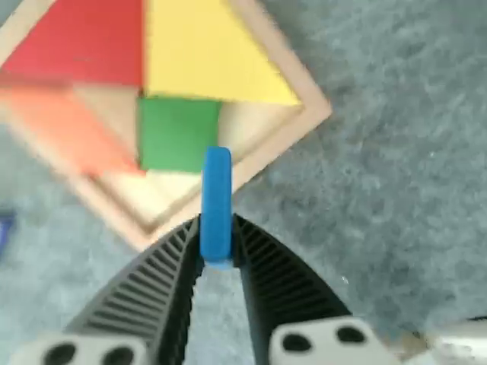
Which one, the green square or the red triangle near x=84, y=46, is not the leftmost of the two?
The green square.
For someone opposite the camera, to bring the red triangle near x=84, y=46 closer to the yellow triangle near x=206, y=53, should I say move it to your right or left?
Left.
